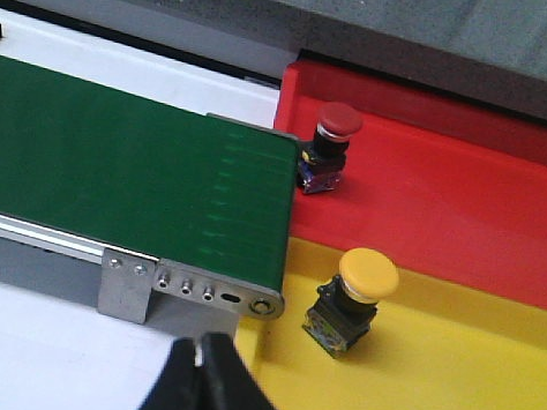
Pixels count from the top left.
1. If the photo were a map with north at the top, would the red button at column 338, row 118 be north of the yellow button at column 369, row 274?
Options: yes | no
yes
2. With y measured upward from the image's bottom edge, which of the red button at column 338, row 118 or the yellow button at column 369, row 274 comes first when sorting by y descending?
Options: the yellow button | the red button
the red button
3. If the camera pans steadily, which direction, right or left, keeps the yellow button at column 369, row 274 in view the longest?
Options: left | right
right
